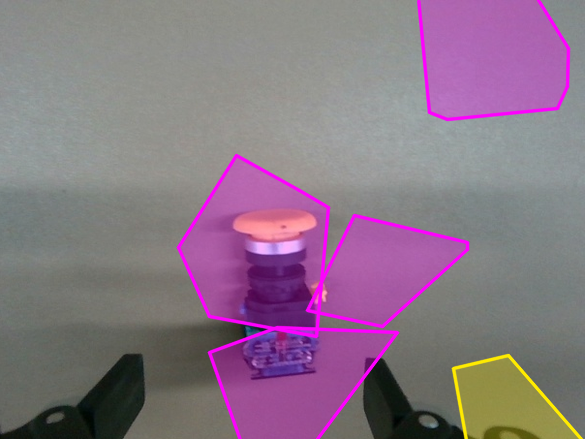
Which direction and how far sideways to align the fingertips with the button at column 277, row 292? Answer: I'd say 1.0 centimetres right.
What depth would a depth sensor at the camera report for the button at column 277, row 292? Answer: 17.0 centimetres, roughly.
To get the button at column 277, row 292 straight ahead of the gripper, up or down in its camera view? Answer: In the picture, up.
